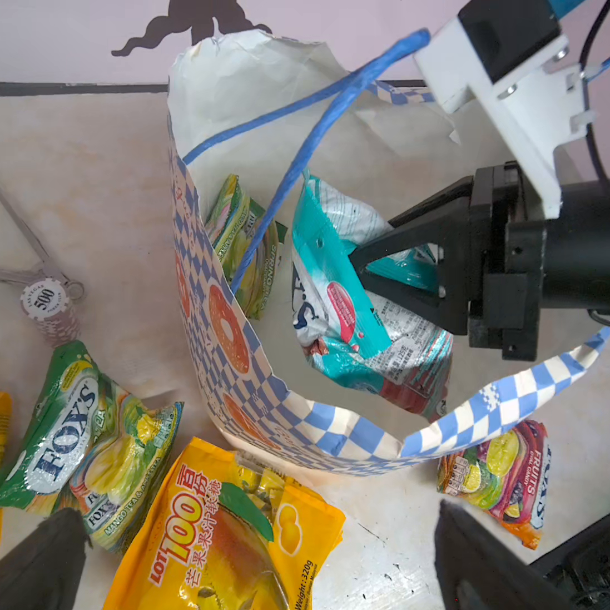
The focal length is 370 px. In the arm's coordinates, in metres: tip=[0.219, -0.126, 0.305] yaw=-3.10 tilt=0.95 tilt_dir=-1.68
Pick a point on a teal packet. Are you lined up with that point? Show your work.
Teal packet: at (340, 277)
Going straight down, the gripper lands at: (195, 523)
Error right in the image ≈ 0.061 m
Error up in the image ≈ 0.115 m
Image right, in the arm's axes = (cos(yaw), sin(yaw)) = (cos(-3.10), sin(-3.10)) = (-0.999, -0.042)
Image up, in the arm's axes = (-sin(yaw), cos(yaw)) = (0.042, -0.999)
Move = error right × image right + error up × image up = 0.061 × (-0.999, -0.042) + 0.115 × (0.042, -0.999) = (-0.056, -0.117) m
New position = tip + move = (0.219, -0.126) + (-0.056, -0.117) = (0.163, -0.243) m
Length of the move = √((-0.056)² + (-0.117)²) = 0.130 m
Lined up (within 0.02 m)? 0.130 ≥ 0.02, so no
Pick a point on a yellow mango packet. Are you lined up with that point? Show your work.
Yellow mango packet: at (226, 554)
Going straight down, the gripper lands at: (195, 523)
Error right in the image ≈ 0.024 m
Error up in the image ≈ -0.019 m
Image right, in the arm's axes = (cos(yaw), sin(yaw)) = (cos(-3.10), sin(-3.10)) = (-0.999, -0.042)
Image up, in the arm's axes = (-sin(yaw), cos(yaw)) = (0.042, -0.999)
Move = error right × image right + error up × image up = 0.024 × (-0.999, -0.042) + (-0.019) × (0.042, -0.999) = (-0.025, 0.018) m
New position = tip + move = (0.219, -0.126) + (-0.025, 0.018) = (0.194, -0.108) m
Length of the move = √((-0.025)² + 0.018²) = 0.031 m
Lined up (within 0.02 m)? 0.031 ≥ 0.02, so no
